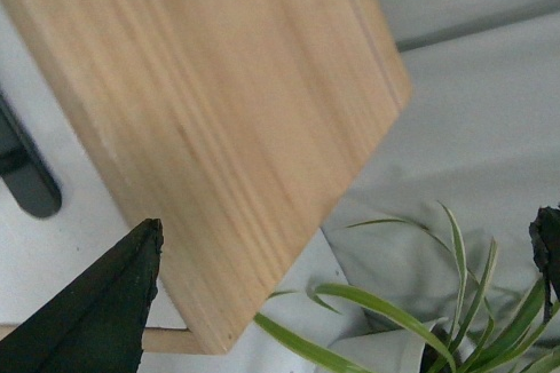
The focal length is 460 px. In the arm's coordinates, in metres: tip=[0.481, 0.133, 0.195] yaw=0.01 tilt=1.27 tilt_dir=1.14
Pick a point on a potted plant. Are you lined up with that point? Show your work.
Potted plant: at (438, 355)
Spot straight below the gripper: (153, 257)
Offset right in the image ≈ 0.385 m
Offset up in the image ≈ -0.009 m
Image right, in the arm's axes = (cos(yaw), sin(yaw)) = (cos(0.01), sin(0.01)) = (1.000, 0.010)
Image up, in the arm's axes = (-sin(yaw), cos(yaw)) = (-0.010, 1.000)
Move = offset right · image right + offset up · image up = 0.385 · (1.000, 0.010) + (-0.009) · (-0.010, 1.000) = (0.385, -0.005) m
Goal = tip + move = (0.481, 0.133) + (0.385, -0.005) = (0.866, 0.128) m
Distance to move = √(0.385² + (-0.005)²) = 0.385 m
Lined up (within 0.02 m)? 0.385 ≥ 0.02, so no
